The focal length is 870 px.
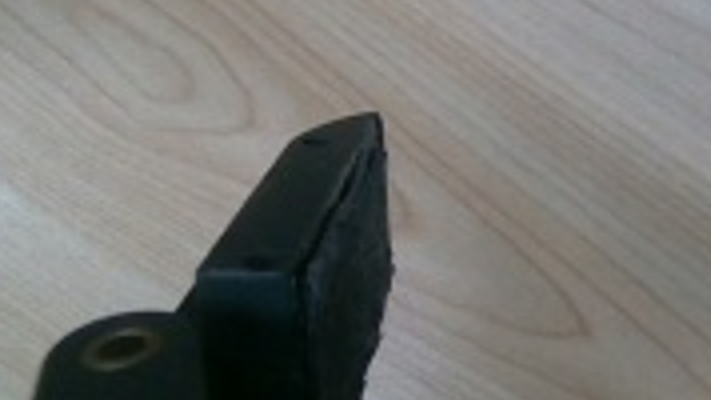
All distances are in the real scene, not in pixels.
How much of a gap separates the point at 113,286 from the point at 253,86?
4.7 centimetres

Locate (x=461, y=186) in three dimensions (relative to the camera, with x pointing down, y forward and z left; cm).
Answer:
(-0.3, 16.9, -2.1)

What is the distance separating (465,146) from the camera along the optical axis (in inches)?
6.65

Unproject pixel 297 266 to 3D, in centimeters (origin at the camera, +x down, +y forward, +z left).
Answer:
(0.5, 7.4, 0.4)

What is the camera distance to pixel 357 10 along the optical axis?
0.17m

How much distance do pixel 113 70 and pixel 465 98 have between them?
0.07 metres

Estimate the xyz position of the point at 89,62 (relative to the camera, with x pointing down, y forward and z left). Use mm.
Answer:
(-28, 184, 52)

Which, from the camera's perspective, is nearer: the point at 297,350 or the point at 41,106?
the point at 297,350

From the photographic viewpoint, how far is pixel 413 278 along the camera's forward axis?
171mm

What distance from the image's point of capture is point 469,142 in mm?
169

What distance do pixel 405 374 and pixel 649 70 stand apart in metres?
0.07

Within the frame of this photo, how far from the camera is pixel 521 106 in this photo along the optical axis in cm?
16.7

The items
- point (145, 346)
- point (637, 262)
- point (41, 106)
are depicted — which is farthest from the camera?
point (41, 106)

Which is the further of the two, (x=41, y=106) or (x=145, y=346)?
(x=41, y=106)

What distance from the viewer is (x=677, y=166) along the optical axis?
161 millimetres

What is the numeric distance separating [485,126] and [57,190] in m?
0.09

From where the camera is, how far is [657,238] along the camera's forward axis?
162 mm

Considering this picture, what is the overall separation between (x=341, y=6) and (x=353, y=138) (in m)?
0.08

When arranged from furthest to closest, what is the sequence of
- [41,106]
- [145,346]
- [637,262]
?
[41,106]
[637,262]
[145,346]

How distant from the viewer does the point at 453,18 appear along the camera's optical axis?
170 millimetres

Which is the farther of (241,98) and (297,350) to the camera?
(241,98)

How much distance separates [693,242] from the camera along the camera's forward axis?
6.31 inches
